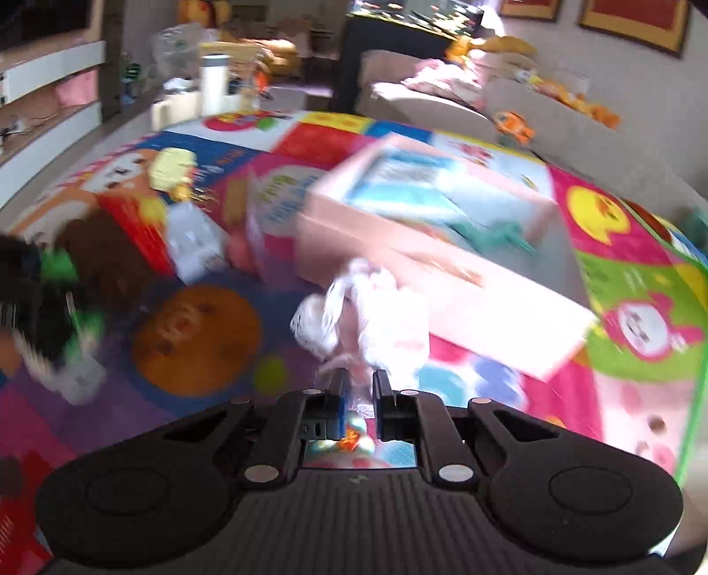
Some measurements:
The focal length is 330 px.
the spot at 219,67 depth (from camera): 53.9 cm
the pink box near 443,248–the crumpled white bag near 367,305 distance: 6.1 cm
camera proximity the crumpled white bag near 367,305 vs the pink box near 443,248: The crumpled white bag
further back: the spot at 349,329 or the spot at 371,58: The spot at 371,58
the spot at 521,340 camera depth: 19.0 cm
